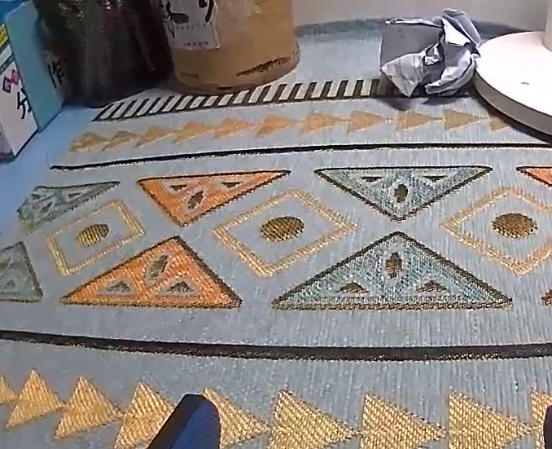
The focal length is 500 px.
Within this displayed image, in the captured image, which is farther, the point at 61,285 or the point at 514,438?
the point at 61,285

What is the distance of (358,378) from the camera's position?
0.16 metres

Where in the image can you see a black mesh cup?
(102, 33)

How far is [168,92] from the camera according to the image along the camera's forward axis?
370mm

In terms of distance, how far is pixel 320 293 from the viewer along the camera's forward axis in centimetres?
18.8

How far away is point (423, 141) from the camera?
0.845 ft

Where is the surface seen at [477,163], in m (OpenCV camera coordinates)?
(0.100, -0.032, 0.235)

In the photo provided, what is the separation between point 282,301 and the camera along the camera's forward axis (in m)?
0.19

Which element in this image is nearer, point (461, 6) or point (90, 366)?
point (90, 366)

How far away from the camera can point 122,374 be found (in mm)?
176

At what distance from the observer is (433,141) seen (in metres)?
0.26

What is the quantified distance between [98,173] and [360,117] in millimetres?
163

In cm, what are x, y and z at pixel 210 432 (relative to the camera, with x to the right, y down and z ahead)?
(-1.7, 4.9, 11.3)

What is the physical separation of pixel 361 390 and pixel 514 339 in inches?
2.22

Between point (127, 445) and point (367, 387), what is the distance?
0.08m

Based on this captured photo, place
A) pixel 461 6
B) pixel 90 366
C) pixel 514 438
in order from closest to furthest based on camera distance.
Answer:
pixel 514 438
pixel 90 366
pixel 461 6

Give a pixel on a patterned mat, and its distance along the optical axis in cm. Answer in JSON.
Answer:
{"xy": [383, 360], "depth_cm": 16.0}

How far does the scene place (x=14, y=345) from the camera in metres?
0.20
